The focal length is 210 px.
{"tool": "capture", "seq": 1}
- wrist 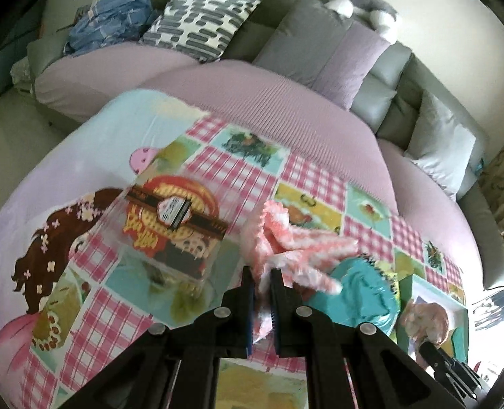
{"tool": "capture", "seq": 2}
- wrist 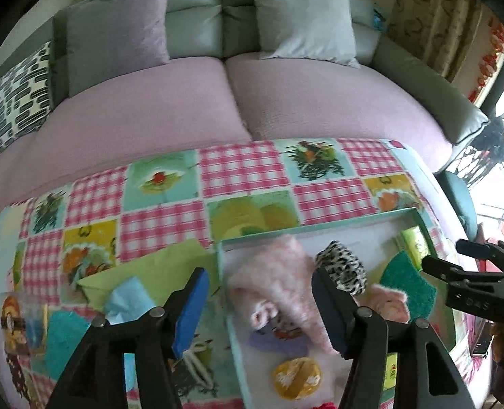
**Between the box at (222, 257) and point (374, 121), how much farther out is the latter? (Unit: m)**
Point (374, 121) sits 0.212 meters further back.

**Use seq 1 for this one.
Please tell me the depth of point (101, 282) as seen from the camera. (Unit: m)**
About 0.155 meters from the camera.

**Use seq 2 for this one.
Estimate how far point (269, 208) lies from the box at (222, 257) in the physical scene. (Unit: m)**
It's about 0.095 meters.

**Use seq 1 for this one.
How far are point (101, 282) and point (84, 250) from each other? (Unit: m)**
It's about 0.042 meters.

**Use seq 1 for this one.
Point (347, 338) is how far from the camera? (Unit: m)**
Its depth is about 0.060 meters.

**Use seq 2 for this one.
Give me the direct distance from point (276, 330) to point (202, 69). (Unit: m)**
Just about 0.665 meters.

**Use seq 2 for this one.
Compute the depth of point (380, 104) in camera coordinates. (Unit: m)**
I'd estimate 0.467 meters.

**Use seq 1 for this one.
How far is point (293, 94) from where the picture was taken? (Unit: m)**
That's 0.576 meters.

